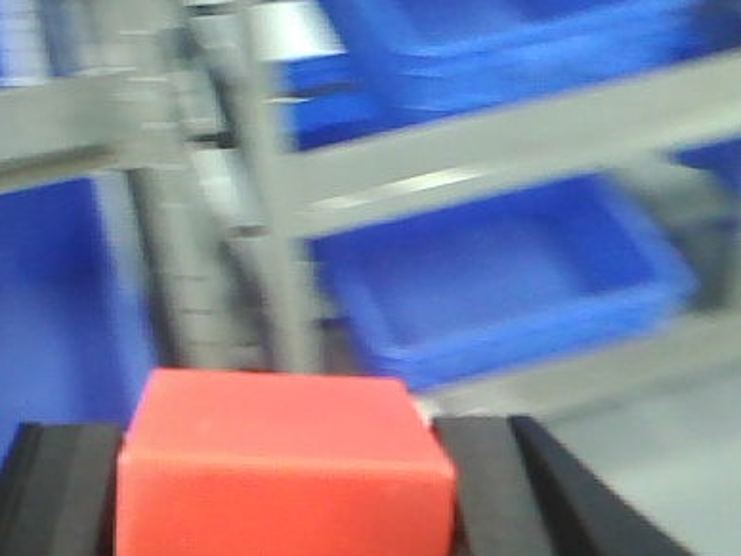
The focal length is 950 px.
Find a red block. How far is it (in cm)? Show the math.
Location: (287, 499)
Endpoints: (117, 544), (449, 544)
Size in the image = 449 − 117 = 332 px
Real size ≈ 3.6 cm
Distance from the camera = focal length × real size ÷ size in the image = 950 × 3.6 ÷ 332 = 10.3 cm
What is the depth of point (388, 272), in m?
1.426
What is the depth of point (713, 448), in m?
1.275
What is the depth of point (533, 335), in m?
1.240
